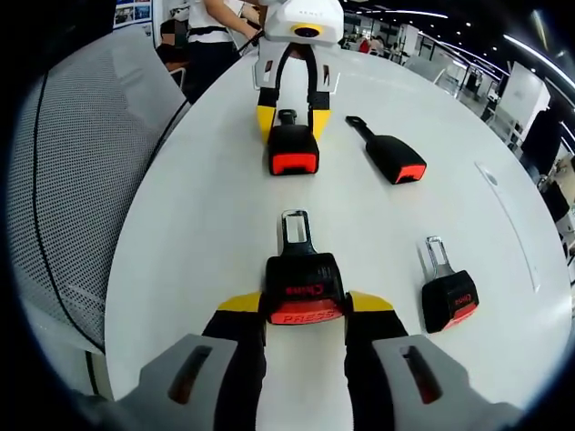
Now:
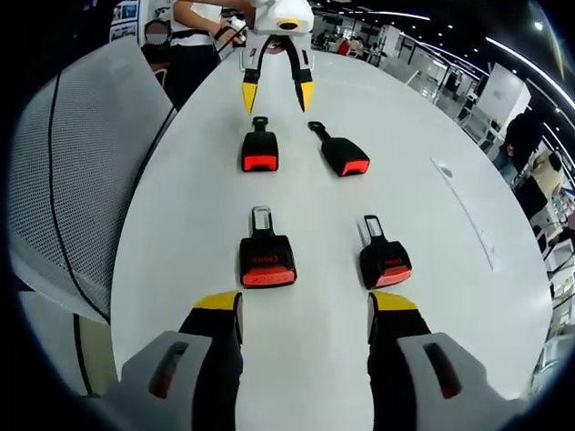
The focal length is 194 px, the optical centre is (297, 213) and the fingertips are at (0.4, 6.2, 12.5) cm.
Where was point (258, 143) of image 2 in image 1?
[290, 139]
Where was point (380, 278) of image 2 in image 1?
[449, 323]
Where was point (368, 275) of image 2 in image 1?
[434, 318]
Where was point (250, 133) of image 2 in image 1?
[277, 127]
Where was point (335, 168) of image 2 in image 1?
[386, 173]
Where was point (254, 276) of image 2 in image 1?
[287, 314]
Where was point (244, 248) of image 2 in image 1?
[272, 273]
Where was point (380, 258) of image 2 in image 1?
[450, 297]
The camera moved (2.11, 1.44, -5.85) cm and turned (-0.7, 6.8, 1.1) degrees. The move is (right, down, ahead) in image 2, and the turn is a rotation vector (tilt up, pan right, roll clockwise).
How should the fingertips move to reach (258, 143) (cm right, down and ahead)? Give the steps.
In image 1: (290, 139)
Lens distortion: small
With the camera's turn undone = (290, 139) rotated by (0.7, -6.8, -1.1) degrees = (265, 136)
Disparity in x = 265 - 258 = 7 px, too small to triangulate
Depth: about 24.6 cm
Right of the camera: about -5.2 cm
Down from the camera: about -9.5 cm
From the fingertips = (right, down, depth) - fingertips = (-5.2, -9.5, 24.6) - (0.4, 6.2, 12.5) = (-5.6, -15.7, 12.1) cm
If I closed now, would that point be between the fingertips? no
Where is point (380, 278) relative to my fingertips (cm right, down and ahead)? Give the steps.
In image 1: (449, 323)
Lens distortion: too large to triangulate
Depth: about 16.2 cm
Right of the camera: about 7.8 cm
Down from the camera: about 6.1 cm
From the fingertips = (right, down, depth) - fingertips = (7.8, 6.1, 16.2) - (0.4, 6.2, 12.5) = (7.4, -0.1, 3.7) cm
If I closed now, would that point be between the fingertips? no
